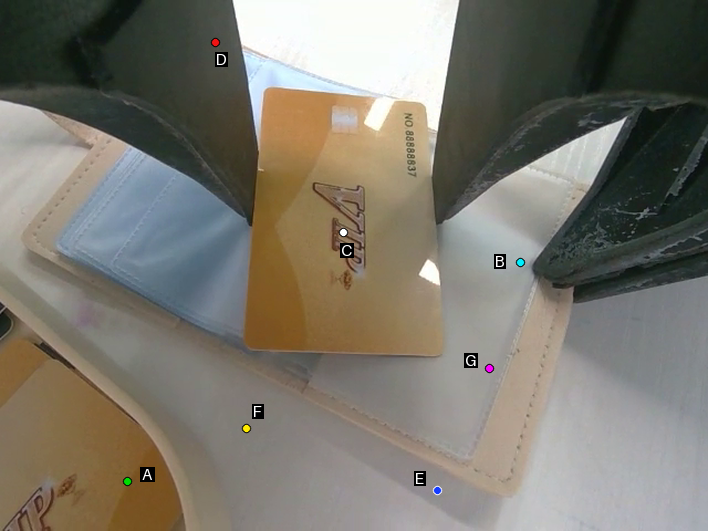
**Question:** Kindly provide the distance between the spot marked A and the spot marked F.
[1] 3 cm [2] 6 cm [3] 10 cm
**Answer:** [1]

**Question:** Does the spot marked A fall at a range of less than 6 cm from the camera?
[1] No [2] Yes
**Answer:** [1]

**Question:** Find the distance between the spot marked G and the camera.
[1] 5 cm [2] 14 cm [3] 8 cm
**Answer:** [2]

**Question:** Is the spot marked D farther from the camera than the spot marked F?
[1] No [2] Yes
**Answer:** [1]

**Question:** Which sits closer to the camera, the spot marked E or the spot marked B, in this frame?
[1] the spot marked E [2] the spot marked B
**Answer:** [1]

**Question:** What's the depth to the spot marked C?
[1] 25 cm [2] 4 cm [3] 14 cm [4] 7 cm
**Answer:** [3]

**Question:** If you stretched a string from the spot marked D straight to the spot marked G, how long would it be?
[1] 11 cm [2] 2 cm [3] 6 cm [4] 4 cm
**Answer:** [1]

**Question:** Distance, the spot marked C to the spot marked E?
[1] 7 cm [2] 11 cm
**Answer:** [1]

